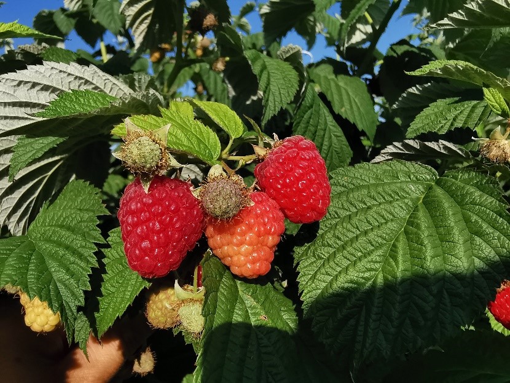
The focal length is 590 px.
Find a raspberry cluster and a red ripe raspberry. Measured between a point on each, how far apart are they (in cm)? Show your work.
Raspberry cluster: at (223, 217), depth ≈ 14.8 cm
Red ripe raspberry: at (158, 225), depth ≈ 14.8 cm
Offset across the image ≈ 1.6 cm
Depth offset = 14.8 − 14.8 = 0.0 cm
Total distance = √(offset across the image² + depth offset²) = √(1.6² + 0.0²) = 1.6 cm
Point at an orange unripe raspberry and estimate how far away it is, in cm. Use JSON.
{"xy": [247, 236], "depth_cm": 15.2}
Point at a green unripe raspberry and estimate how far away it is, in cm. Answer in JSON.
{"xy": [143, 154], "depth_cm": 14.0}
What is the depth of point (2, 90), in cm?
17.4
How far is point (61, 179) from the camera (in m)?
0.219
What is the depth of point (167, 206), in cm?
14.9
